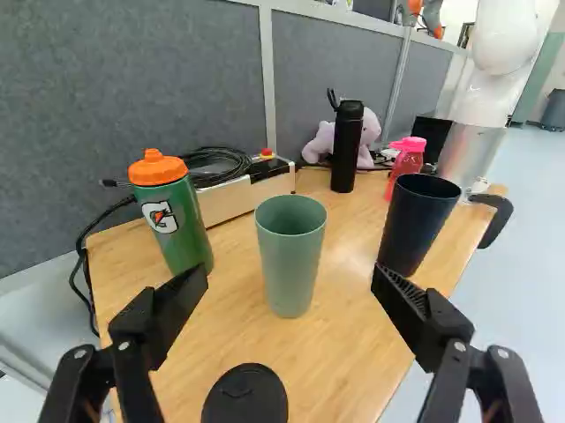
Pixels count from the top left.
The green cup at column 290, row 256 sits 0.232 m from the camera.
The camera is separated from the table at column 327, row 362 by 0.266 m.
The point at column 275, row 197 appears at a camera distance of 0.284 m.
From where the picture was taken, the dark mug at column 414, row 224 is about 0.311 m away.
Of the bottle at column 181, row 224 and the point at column 90, row 390, the lower depth value goes to the point at column 90, row 390.
The image puts the point at column 158, row 265 at a depth of 0.397 m.
From the lens, the point at column 146, row 181 is about 0.257 m away.
The image puts the point at column 170, row 143 at a depth of 0.532 m.
